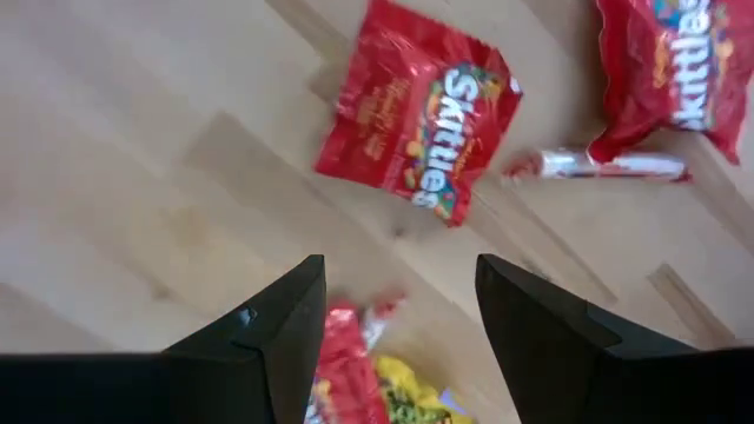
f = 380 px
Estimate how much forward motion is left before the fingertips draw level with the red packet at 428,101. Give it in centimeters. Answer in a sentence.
Counting only the direction the gripper points, the red packet at 428,101 is ahead of the jaw tips by 6 cm.
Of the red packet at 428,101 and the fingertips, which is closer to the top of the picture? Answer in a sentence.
The red packet at 428,101 is nearer the top of the picture than the fingertips.
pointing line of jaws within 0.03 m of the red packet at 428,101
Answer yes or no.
No.
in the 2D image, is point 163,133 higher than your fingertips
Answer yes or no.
Yes.
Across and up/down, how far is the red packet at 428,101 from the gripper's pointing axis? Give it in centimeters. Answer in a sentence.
The sideways and vertical offset from the gripper's axis to the red packet at 428,101 is 1 cm to the right and 4 cm up.
